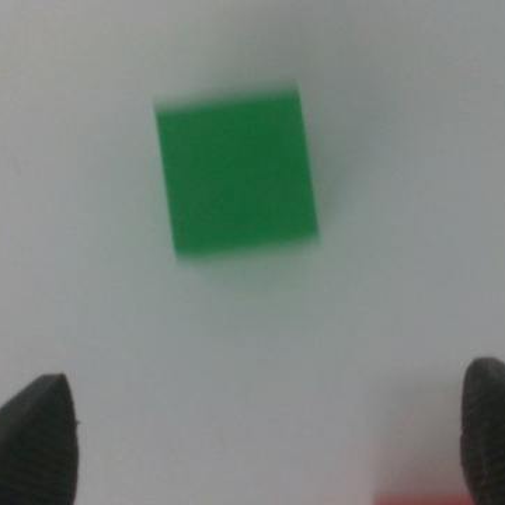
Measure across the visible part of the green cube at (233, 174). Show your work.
Real span ≈ 4.6 cm
Edges: (164, 184), (308, 164)
Span in pixels = √((308 - 164)² + (184 - 164)²) = 145 px
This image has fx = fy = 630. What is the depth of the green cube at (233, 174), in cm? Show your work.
Depth = focal length · real span / span in pixels = 630 · 4.6 / 145 = 20.0 cm
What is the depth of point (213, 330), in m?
0.262
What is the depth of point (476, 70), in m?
0.268
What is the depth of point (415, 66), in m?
0.268
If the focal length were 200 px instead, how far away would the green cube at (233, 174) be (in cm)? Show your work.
Depth = focal length · real span / span in pixels = 200 · 4.6 / 145 = 6.3 cm
